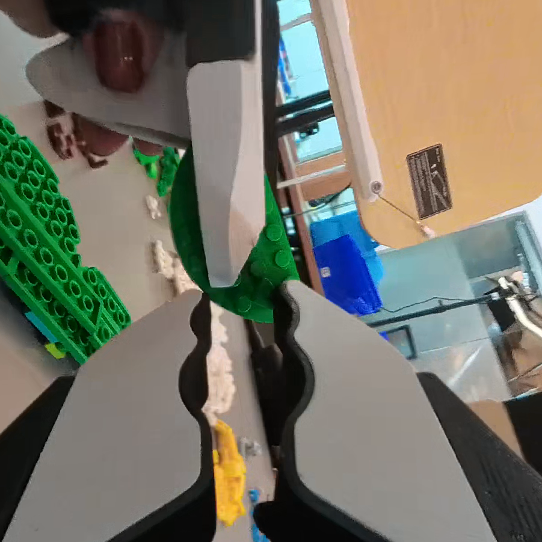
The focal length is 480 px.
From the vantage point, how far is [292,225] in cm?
212.8

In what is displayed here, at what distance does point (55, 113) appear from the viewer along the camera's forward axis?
0.226 metres

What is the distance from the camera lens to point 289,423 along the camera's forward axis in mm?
82

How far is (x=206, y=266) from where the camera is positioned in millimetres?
138

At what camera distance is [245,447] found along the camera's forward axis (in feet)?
1.262

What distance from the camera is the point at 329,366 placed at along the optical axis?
3.76 inches

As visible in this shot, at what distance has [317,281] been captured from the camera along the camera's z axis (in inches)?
73.44
